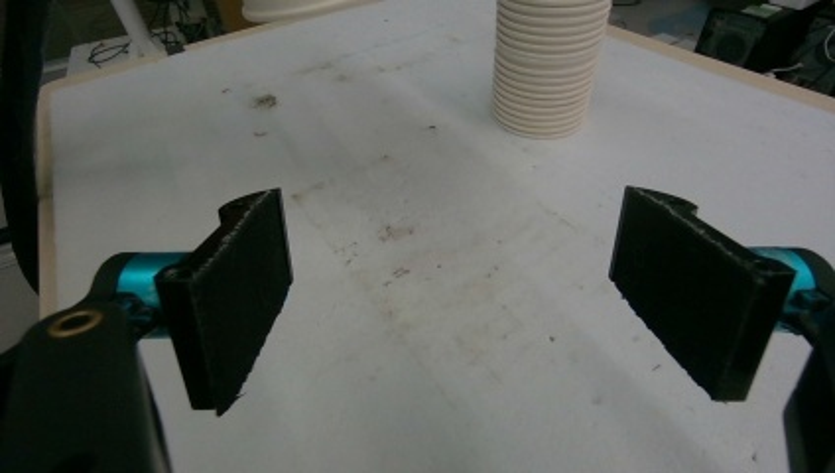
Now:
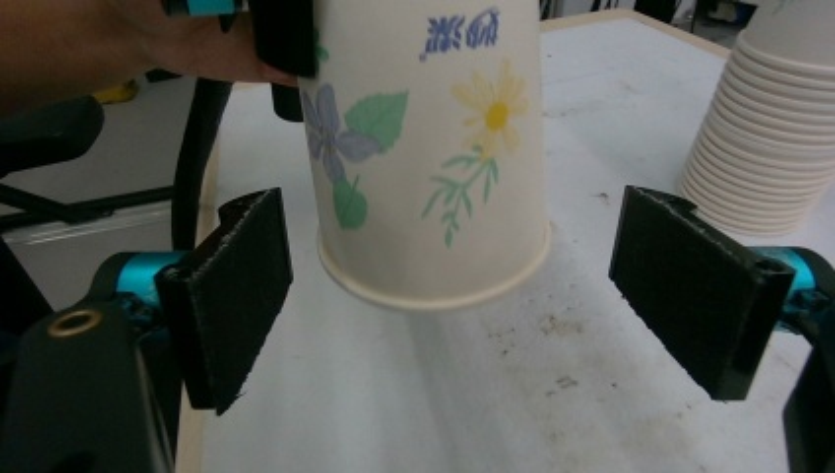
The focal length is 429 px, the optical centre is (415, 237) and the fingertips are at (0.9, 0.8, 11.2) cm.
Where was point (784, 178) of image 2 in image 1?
[558, 85]
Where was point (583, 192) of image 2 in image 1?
[415, 127]
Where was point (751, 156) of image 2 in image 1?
[531, 71]
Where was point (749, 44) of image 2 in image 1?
out of view
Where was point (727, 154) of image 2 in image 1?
[516, 74]
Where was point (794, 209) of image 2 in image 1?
[574, 110]
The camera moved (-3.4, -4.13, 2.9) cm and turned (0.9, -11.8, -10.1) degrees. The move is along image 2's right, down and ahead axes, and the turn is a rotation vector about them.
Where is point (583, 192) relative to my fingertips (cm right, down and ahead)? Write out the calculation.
In image 1: (415, 127)
Lens distortion: small
With the camera's turn undone = (415, 127) rotated by (-0.9, 11.8, 10.1) degrees = (523, 141)
Disparity in x = 523 − 583 = -60 px
Pixels from centre = 523 − 415 = 108 px
Depth = (focal length × move right − pixels from centre × move ahead) ÷ disparity = (429 × (-3.4) − 108 × 2.9) ÷ (-60) = (-1458.6 − 313.2) ÷ (-60) = -1771.8 ÷ (-60) = 29.5 cm
Right of the camera = (x − centre x) × depth ÷ focal length = (583 − 415) × 29.5 ÷ 429 = 11.6 cm
Down from the camera = (y − centre y) × depth ÷ focal length = (192 − 237) × 29.5 ÷ 429 = -3.1 cm
Offset = (right, down, depth) − fingertips = (11.6, -3.1, 29.5) − (0.9, 0.8, 11.2) = (10.7, -3.9, 18.3) cm
Between the fingers? no
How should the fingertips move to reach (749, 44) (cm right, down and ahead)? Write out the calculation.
In image 1: out of view, so can't triangulate
Depth ≈ 21.6 cm
Right of the camera ≈ 17.0 cm
Down from the camera ≈ -9.8 cm
Offset = (right, down, depth) − fingertips = (17.0, -9.8, 21.6) − (0.9, 0.8, 11.2) = (16.1, -10.6, 10.4) cm
Between the fingers? no
